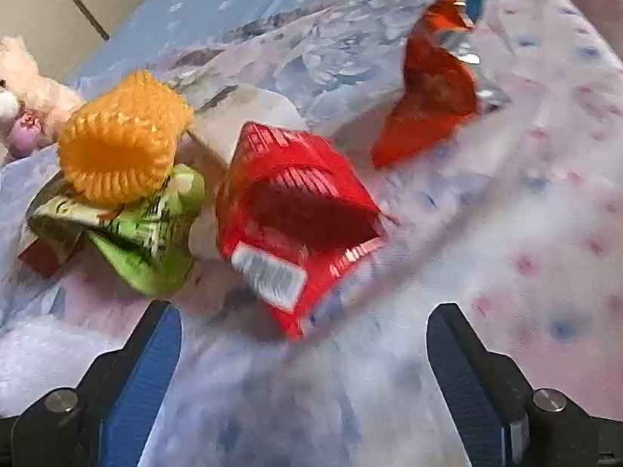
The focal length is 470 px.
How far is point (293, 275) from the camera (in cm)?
17.4
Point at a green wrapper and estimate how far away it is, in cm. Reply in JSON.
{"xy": [140, 237], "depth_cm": 23.0}
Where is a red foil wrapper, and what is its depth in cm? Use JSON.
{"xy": [433, 86], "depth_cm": 19.7}
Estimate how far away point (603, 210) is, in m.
0.140
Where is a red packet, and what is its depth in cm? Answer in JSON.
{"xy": [290, 214], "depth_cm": 17.5}
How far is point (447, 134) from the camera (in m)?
0.184
